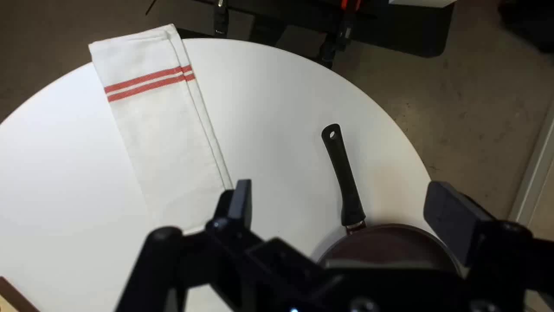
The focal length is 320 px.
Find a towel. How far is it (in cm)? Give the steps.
Pixel: (143, 66)
Opposite edges: (124, 143), (206, 112)
Span in pixels = √((206 - 124)² + (143 - 112)²) = 88 px
True span ≈ 13.9 cm
Distance = focal length · true span / span in pixels = 320 · 13.9 / 88 = 50.5 cm
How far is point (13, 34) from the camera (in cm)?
121.1
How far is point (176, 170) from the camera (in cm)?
52.3
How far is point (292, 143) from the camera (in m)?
0.55
